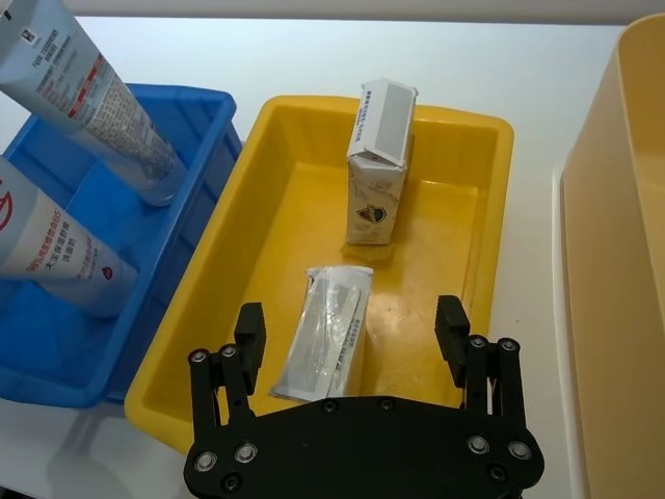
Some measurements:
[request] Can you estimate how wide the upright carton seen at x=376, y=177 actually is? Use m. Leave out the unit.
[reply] 0.032
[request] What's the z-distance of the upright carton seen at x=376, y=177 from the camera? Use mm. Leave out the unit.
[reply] 231
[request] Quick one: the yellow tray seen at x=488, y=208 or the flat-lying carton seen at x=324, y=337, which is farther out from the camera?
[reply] yellow tray
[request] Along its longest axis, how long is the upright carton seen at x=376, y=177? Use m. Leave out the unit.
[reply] 0.117
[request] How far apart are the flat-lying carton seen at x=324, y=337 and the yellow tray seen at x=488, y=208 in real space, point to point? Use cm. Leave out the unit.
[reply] 13.0
